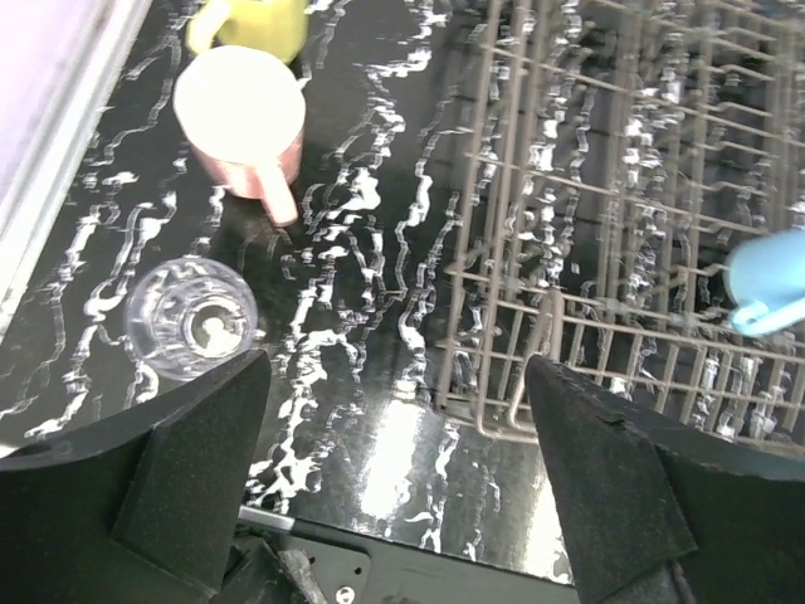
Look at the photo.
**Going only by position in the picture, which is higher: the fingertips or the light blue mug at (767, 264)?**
The light blue mug at (767, 264) is higher in the picture.

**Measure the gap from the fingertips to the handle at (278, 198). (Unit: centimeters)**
Estimated at 23.0 cm.

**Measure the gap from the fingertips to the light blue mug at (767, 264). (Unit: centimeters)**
Estimated at 44.1 cm.

